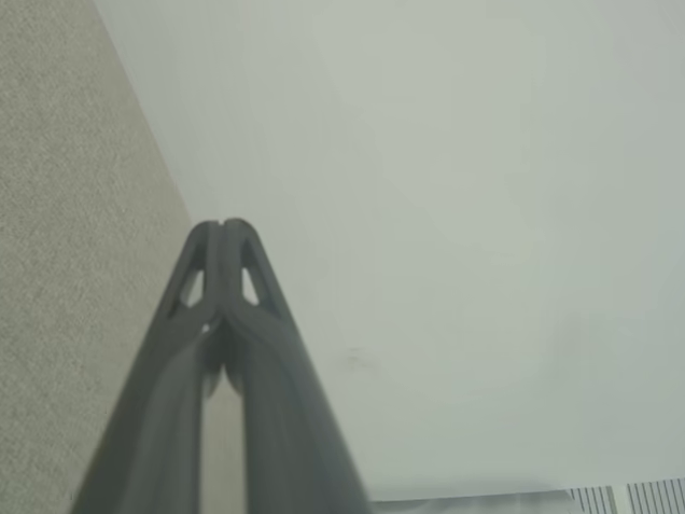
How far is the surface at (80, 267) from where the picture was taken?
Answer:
25.0 cm.
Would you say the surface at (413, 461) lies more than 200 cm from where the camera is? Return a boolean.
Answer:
False
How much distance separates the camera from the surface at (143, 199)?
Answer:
33.7 cm.
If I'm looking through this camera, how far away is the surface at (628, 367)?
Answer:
97.9 cm.
